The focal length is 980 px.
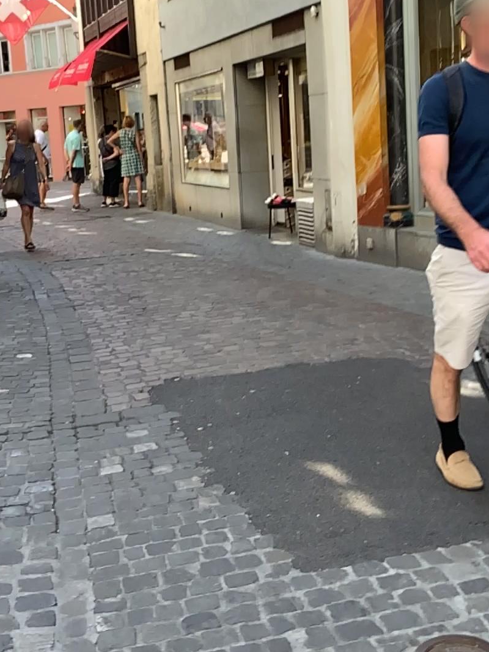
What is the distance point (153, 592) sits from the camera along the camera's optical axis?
280 cm

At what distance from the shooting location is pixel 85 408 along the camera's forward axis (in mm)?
4733

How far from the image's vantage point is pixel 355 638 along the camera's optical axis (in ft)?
8.16

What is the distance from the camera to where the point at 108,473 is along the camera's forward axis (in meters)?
3.80

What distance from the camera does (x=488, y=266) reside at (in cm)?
275

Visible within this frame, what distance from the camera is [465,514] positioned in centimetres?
315

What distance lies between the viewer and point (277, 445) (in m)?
3.97

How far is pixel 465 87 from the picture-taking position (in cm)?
297

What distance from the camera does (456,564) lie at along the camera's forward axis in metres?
2.82

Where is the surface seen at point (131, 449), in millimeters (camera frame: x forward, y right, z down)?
(4068, -467, 510)
